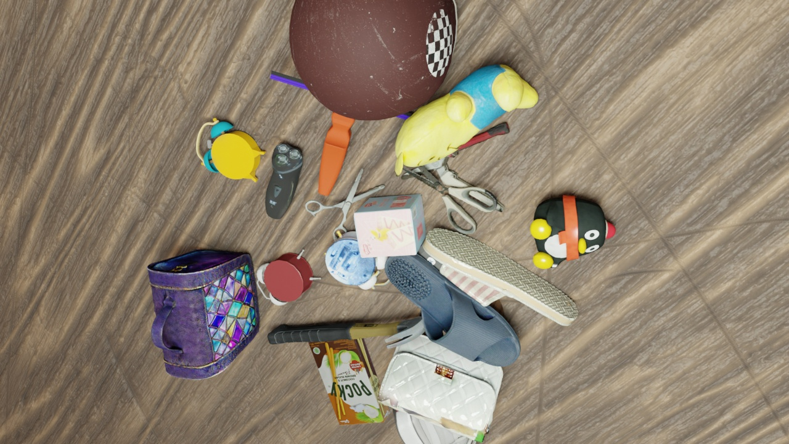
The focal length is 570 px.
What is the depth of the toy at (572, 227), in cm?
82.8
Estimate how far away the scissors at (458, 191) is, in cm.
90.3
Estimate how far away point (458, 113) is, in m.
0.77
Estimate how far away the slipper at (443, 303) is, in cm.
91.2
